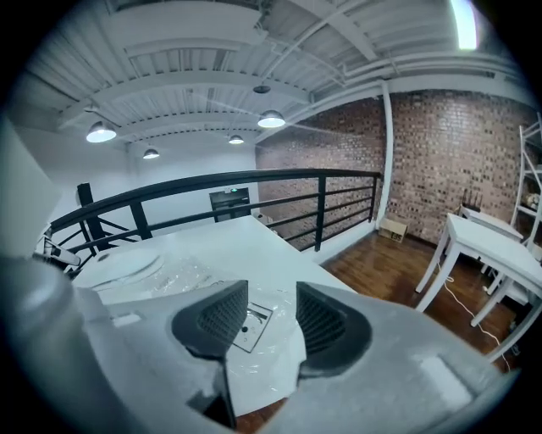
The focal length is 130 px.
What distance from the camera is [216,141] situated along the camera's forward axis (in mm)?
4662

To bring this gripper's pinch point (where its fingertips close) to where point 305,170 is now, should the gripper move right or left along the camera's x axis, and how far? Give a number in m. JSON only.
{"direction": "right", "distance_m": 0.269}

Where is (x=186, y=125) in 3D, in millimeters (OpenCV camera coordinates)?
(-3000, -3212, 3439)

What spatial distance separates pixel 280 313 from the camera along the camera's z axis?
18.3 centimetres

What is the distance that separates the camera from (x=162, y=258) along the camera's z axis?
312mm

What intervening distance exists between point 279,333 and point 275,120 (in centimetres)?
265.0

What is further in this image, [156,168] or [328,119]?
[156,168]

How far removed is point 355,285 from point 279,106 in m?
4.51

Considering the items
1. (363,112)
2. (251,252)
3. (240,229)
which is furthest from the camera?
(363,112)

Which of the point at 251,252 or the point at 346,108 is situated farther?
the point at 346,108

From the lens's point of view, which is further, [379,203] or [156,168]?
[156,168]

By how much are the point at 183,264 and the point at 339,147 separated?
10.104ft

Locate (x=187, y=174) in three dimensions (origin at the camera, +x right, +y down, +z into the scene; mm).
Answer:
(-3443, -1755, 4525)

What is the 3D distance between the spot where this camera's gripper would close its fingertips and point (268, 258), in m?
0.23

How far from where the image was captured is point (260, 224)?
53.8cm

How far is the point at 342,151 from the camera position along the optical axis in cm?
229.4

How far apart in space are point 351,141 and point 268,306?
292.3 centimetres

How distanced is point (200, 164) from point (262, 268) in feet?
18.87

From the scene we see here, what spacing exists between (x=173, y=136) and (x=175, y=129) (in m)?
0.42

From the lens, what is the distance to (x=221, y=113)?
3108 mm

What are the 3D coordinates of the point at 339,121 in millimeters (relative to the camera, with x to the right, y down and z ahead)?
(1396, -1996, 2129)

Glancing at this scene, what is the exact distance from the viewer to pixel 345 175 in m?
1.25

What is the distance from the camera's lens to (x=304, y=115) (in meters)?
2.80

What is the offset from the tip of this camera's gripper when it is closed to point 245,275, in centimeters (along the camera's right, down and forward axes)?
(-5.3, 7.8, 16.1)

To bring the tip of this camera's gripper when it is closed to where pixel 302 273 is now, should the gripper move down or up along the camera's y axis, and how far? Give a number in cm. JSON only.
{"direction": "down", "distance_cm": 7.1}

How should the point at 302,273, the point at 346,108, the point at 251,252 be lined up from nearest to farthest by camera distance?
the point at 302,273
the point at 251,252
the point at 346,108

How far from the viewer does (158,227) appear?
23.55 inches
